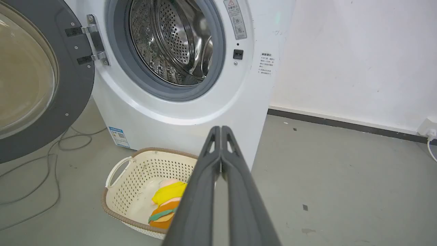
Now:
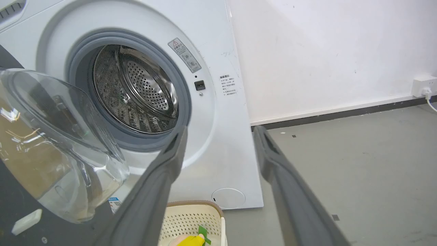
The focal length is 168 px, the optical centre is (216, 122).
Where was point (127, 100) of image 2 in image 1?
[151, 41]
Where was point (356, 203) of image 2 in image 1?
[326, 203]
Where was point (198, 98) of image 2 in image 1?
[231, 66]
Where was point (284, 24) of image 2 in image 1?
[333, 17]
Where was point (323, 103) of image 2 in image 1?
[334, 108]
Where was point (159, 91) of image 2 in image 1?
[185, 43]
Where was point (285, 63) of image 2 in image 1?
[316, 57]
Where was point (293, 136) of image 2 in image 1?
[294, 129]
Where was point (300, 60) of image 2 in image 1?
[332, 60]
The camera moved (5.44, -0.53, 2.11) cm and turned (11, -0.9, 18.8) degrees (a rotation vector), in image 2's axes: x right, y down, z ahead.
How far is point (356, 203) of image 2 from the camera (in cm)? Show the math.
Same point in image 1: (326, 203)
Lens distortion: too large to triangulate
Depth ≈ 52.1 cm
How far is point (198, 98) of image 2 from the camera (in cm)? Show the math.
Same point in image 1: (231, 66)
Lens distortion: small
Without the rotation = (231, 66) rotated by (-11, 0.9, -18.8) degrees = (220, 97)
Parallax in x = 220 − 198 = 22 px
Pixels from centre = 220 − 216 = 4 px
Depth = (focal length × move right − pixels from centre × move ahead) ÷ parallax = (168 × 5.44 − 4 × 2.11) ÷ 22 = (913.92 − 8.44) ÷ 22 = 905.48 ÷ 22 = 41.2 cm
